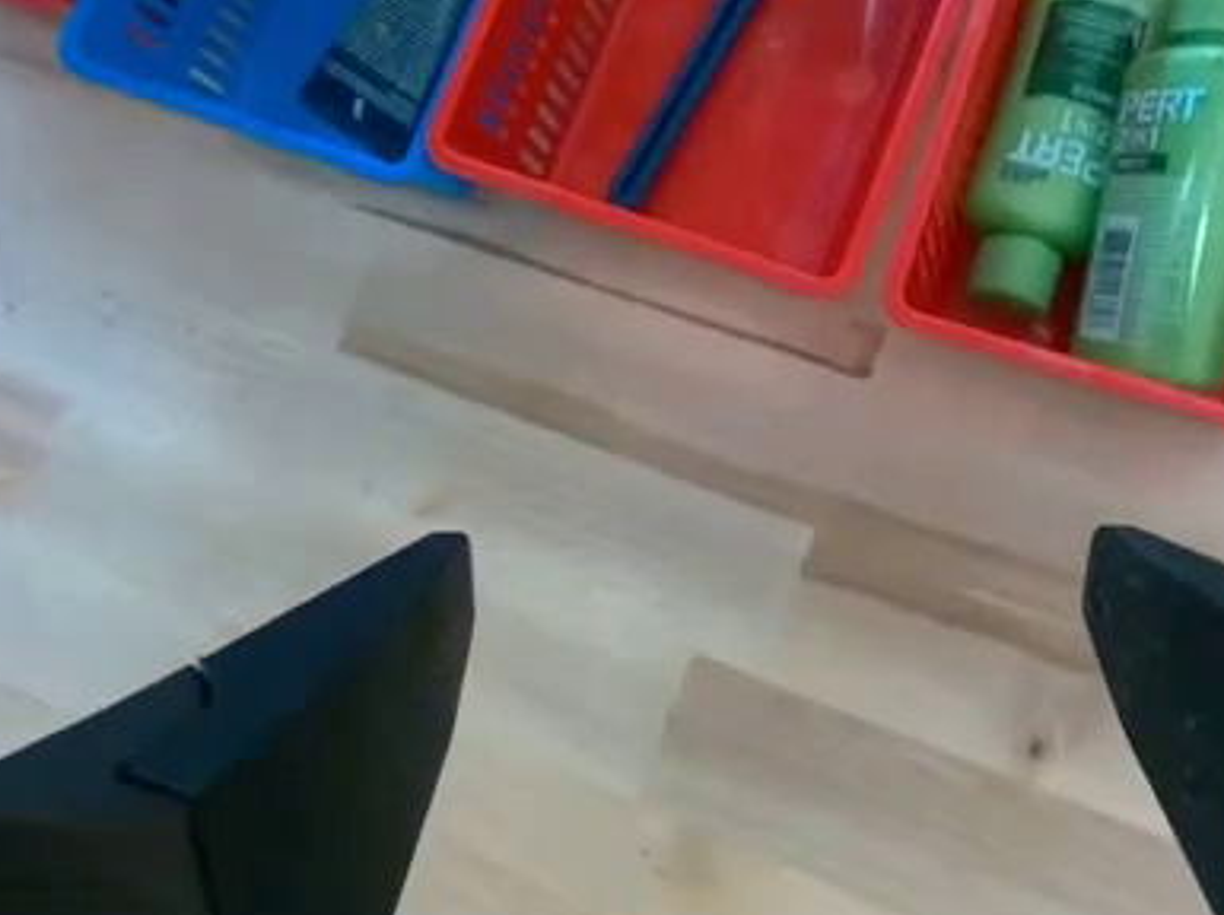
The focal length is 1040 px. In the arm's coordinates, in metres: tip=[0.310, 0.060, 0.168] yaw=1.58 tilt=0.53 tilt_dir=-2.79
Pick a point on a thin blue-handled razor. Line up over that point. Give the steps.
Thin blue-handled razor: at (726, 23)
Going straight down, the gripper lands at: (871, 568)
Error right in the picture ≈ -0.040 m
Error up in the picture ≈ 0.159 m
Picture right, in the arm's axes = (cos(yaw), sin(yaw)) = (cos(1.58), sin(1.58)) = (-0.009, 1.000)
Picture up, in the arm's axes = (-sin(yaw), cos(yaw)) = (-1.000, -0.009)
Move = error right × picture right + error up × picture up = -0.040 × (-0.009, 1.000) + 0.159 × (-1.000, -0.009) = (-0.159, -0.041) m
Goal = tip + move = (0.310, 0.060) + (-0.159, -0.041) = (0.151, 0.019) m
Length of the move = √((-0.159)² + (-0.041)²) = 0.164 m
Lined up before the move (within 0.02 m)? 0.164 ≥ 0.02, so no
